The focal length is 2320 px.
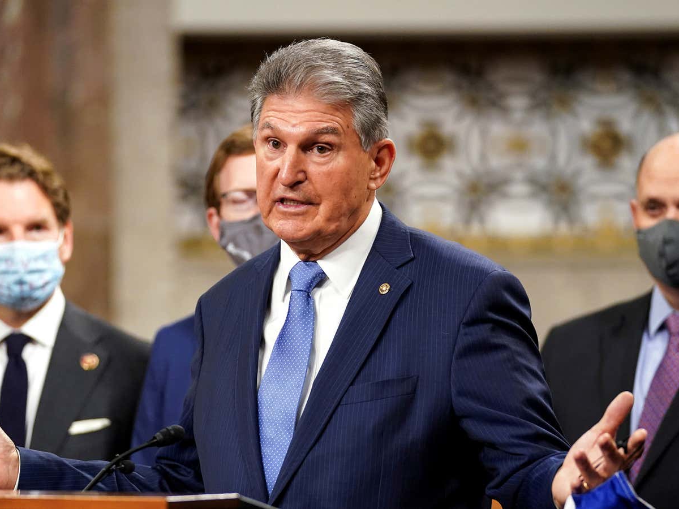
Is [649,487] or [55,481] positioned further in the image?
[649,487]

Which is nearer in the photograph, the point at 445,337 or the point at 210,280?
the point at 445,337

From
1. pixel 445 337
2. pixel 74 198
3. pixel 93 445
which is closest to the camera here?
pixel 445 337

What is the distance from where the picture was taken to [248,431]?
4853 mm

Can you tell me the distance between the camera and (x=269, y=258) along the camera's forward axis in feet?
17.9

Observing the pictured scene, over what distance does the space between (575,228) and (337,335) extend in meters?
9.41

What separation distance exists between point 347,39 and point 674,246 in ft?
21.8

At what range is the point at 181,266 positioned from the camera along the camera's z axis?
13614 mm

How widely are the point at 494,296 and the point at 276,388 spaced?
53 centimetres

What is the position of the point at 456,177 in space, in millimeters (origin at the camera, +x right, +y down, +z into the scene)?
(718, -475, 14252)

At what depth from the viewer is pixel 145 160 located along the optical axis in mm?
13503

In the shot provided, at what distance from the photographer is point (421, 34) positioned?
14023mm

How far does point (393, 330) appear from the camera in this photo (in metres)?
4.85

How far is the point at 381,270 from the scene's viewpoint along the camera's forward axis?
197 inches

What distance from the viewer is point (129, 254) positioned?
13.3 m

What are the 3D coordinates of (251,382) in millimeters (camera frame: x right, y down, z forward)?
(-189, 273, 4963)

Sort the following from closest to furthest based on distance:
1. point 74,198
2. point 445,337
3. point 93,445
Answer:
point 445,337 → point 93,445 → point 74,198

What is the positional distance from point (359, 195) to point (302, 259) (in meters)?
0.27

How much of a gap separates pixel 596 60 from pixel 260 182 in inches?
374

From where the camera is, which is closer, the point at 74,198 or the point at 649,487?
the point at 649,487

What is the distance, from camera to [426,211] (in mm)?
14156

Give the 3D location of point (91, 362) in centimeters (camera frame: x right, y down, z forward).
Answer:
(-78, 34, 734)

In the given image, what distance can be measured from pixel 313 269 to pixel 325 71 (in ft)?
1.61
